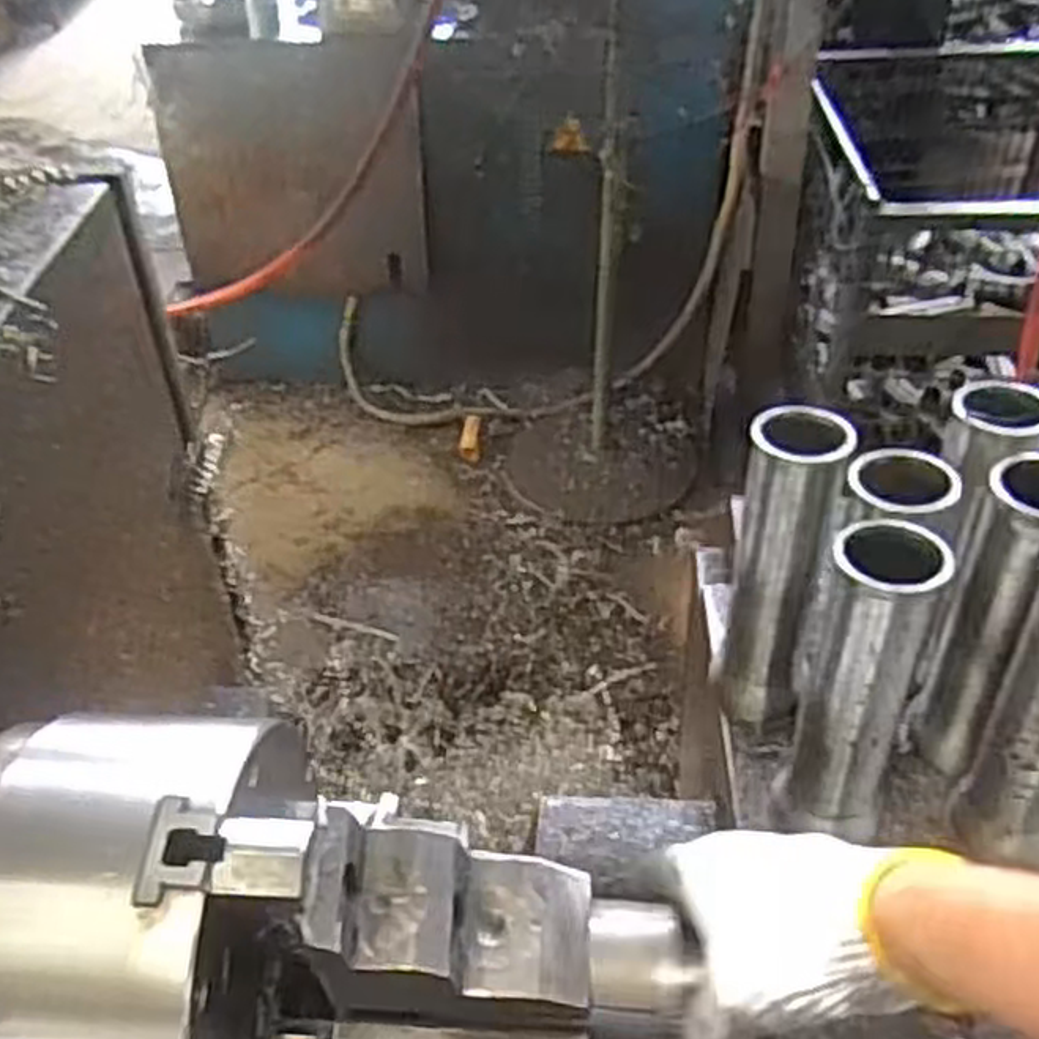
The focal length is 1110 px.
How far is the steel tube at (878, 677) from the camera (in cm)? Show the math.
Opposite edges: (903, 521), (825, 833)
Actual span ≈ 16.2 cm
Apparent span = √((903 − 825)² + (833 − 521)²) = 322 px
Depth = focal length × actual span / apparent span = 1110 × 16.2 / 322 = 55.8 cm
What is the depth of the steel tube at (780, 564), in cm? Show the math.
Opposite edges: (816, 406), (732, 717)
Actual span ≈ 18.3 cm
Apparent span = √((816 − 732)² + (717 − 406)²) = 322 px
Depth = focal length × actual span / apparent span = 1110 × 18.3 / 322 = 63.1 cm
